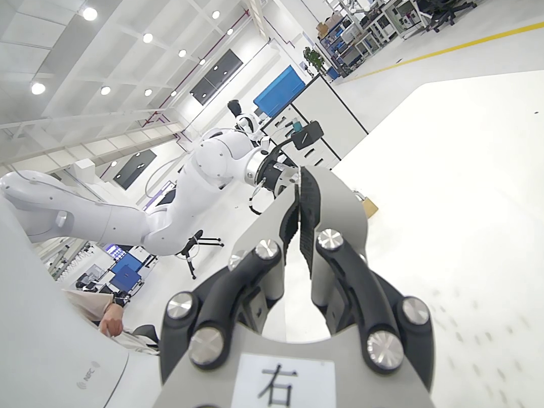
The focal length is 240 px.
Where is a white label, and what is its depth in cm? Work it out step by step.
Location: (273, 386)
Edges: (235, 383), (336, 393)
Span in the image = √((336 − 235)² + (393 − 383)²) = 101 px
Physical span ≈ 2.2 cm
Depth = focal length × physical span / span in the image = 240 × 2.2 / 101 = 5.2 cm
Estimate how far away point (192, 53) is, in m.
5.982
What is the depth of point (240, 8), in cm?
577.3
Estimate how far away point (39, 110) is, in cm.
391.0
